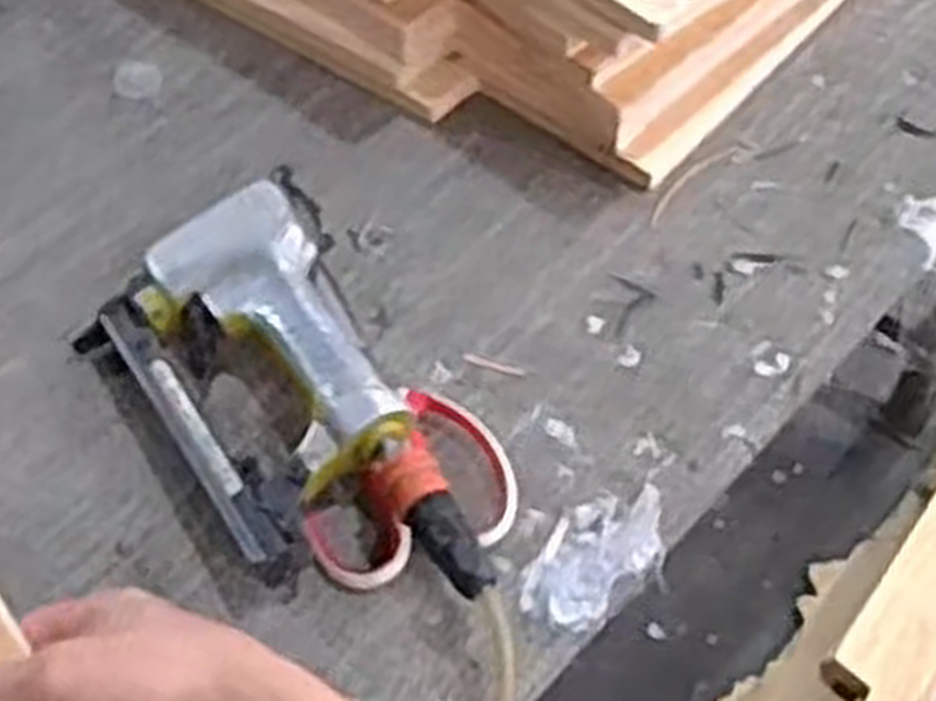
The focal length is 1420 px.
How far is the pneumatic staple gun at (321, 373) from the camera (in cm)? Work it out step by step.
Edge pixels: (177, 227), (472, 600)
Real size ≈ 23.2 cm
Size in the image = sqrt((472 - 177)^2 + (600 - 227)^2) = 476 px
Depth = focal length * real size / size in the image = 1420 * 23.2 / 476 = 69.2 cm
